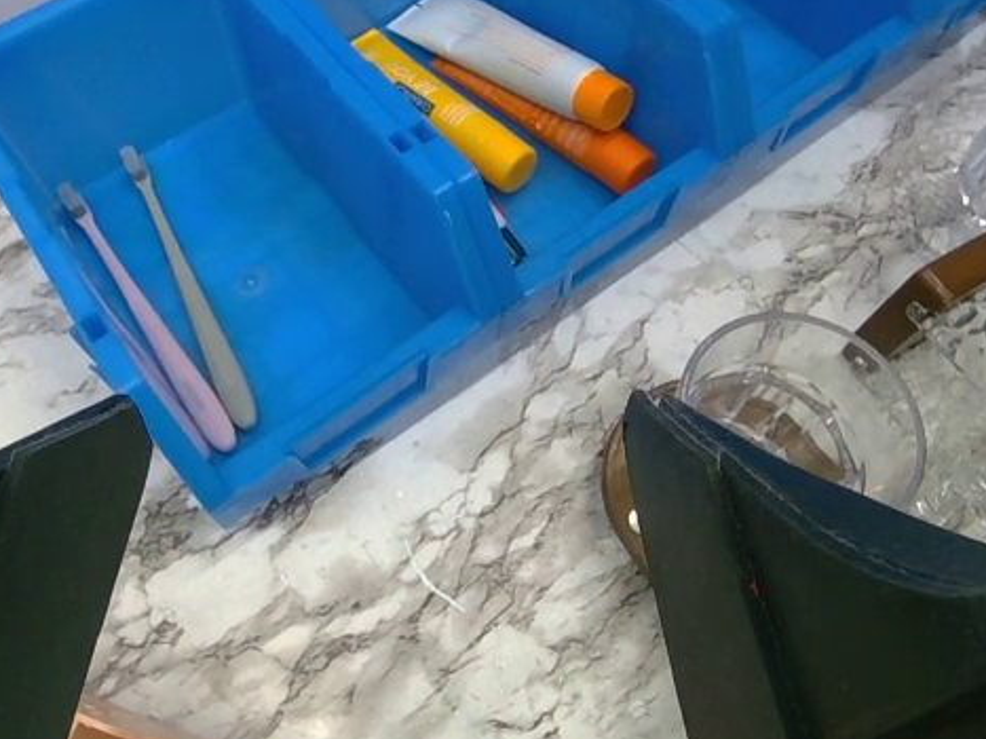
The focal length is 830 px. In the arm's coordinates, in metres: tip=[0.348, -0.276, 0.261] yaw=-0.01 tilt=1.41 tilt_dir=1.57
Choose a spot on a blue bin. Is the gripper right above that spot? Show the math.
Blue bin: at (315, 214)
Going straight down, the gripper lands at: (411, 635)
Error right in the picture ≈ -0.053 m
Error up in the picture ≈ 0.215 m
Picture right, in the arm's axes = (cos(yaw), sin(yaw)) = (cos(-0.01), sin(-0.01)) = (1.000, -0.010)
Picture up, in the arm's axes = (-sin(yaw), cos(yaw)) = (0.010, 1.000)
Move = error right × picture right + error up × picture up = -0.053 × (1.000, -0.010) + 0.215 × (0.010, 1.000) = (-0.051, 0.216) m
New position = tip + move = (0.348, -0.276) + (-0.051, 0.216) = (0.297, -0.060) m
Distance to move = √((-0.051)² + 0.216²) = 0.222 m
Lined up (within 0.02 m)? 0.222 ≥ 0.02, so no
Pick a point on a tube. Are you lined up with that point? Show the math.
Tube: at (450, 24)
Going straight down, the gripper lands at: (411, 635)
Error right in the picture ≈ 0.024 m
Error up in the picture ≈ 0.337 m
Picture right, in the arm's axes = (cos(yaw), sin(yaw)) = (cos(-0.01), sin(-0.01)) = (1.000, -0.010)
Picture up, in the arm's axes = (-sin(yaw), cos(yaw)) = (0.010, 1.000)
Move = error right × picture right + error up × picture up = 0.024 × (1.000, -0.010) + 0.337 × (0.010, 1.000) = (0.027, 0.337) m
New position = tip + move = (0.348, -0.276) + (0.027, 0.337) = (0.375, 0.061) m
Distance to move = √(0.027² + 0.337²) = 0.338 m
Lined up (within 0.02 m)? 0.338 ≥ 0.02, so no
